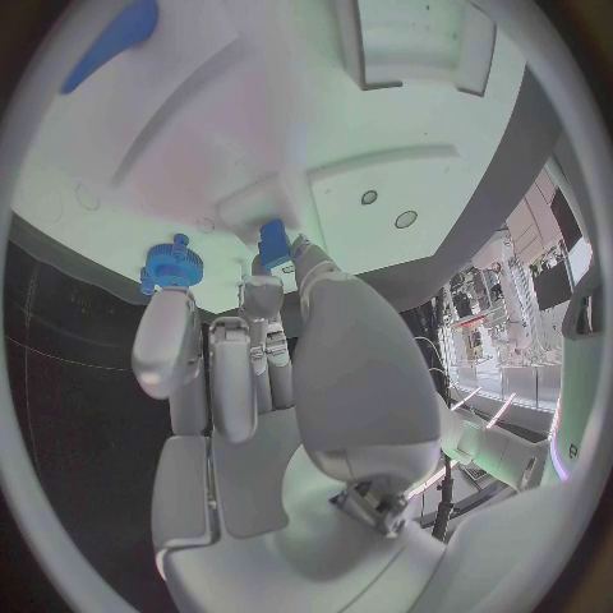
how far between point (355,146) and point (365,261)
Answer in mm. 123
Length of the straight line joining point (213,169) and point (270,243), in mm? 55
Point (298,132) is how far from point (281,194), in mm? 34
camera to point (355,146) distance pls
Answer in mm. 82
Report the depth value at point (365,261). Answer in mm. 192
